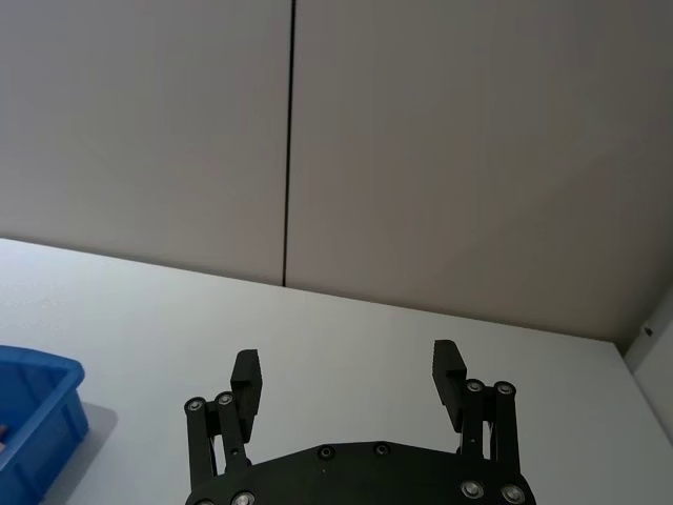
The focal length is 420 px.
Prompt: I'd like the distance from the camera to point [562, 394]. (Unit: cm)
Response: 44.2 centimetres

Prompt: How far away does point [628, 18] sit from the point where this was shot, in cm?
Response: 34.3 centimetres

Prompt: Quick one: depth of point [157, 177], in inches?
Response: 19.6 inches

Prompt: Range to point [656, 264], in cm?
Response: 45.6 centimetres

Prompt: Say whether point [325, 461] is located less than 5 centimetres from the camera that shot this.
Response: No

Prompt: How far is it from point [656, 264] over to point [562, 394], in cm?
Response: 18.0 centimetres

